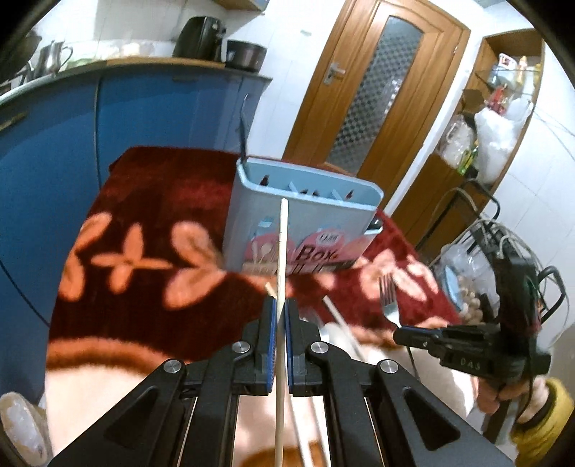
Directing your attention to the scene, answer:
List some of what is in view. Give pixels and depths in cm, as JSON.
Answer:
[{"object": "blue box", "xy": [302, 219], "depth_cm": 20.8}, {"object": "chopstick", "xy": [281, 251], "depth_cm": 13.7}]

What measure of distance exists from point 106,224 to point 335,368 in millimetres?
292

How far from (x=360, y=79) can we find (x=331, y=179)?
137.6 cm

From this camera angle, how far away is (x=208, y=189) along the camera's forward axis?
332mm

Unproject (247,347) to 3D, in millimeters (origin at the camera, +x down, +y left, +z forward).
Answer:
(40, 14, 80)

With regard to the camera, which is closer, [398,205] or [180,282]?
[180,282]

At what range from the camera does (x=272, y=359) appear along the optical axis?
0.077m

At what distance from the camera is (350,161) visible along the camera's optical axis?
1.466 m

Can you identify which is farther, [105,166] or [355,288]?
[105,166]

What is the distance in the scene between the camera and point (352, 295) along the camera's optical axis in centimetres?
26.7

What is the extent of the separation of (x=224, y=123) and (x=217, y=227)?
40.75 inches

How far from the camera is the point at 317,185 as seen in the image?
260mm

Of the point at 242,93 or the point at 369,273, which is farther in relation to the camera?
the point at 242,93

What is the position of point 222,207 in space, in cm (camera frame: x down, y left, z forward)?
(-5.6, 8.6, 31.1)

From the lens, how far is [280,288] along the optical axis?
0.423 feet

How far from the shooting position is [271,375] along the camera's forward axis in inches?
2.77

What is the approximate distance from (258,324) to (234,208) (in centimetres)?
14.3

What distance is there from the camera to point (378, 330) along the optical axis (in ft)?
0.771
